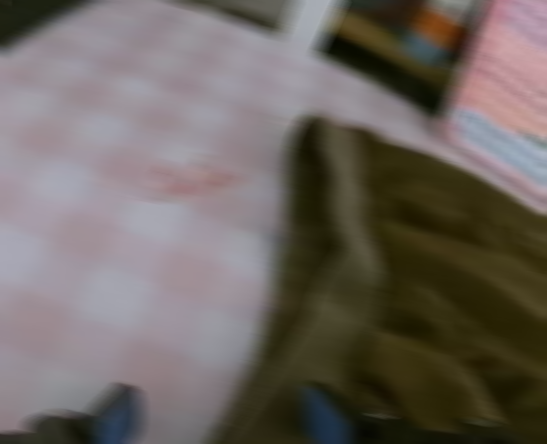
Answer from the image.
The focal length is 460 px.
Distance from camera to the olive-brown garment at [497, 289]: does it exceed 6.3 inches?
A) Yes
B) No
A

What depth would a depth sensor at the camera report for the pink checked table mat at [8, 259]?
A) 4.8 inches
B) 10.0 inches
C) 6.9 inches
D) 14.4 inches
C

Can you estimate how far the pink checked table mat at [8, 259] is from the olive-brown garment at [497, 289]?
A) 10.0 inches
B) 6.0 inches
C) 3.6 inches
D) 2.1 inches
A

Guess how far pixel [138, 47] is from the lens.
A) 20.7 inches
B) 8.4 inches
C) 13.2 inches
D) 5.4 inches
C

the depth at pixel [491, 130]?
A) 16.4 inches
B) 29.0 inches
A

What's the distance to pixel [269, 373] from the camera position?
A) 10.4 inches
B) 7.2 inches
B

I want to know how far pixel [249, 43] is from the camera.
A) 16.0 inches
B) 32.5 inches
A

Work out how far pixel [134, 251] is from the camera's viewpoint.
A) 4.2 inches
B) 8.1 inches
B

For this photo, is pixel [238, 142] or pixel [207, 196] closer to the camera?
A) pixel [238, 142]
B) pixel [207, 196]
B

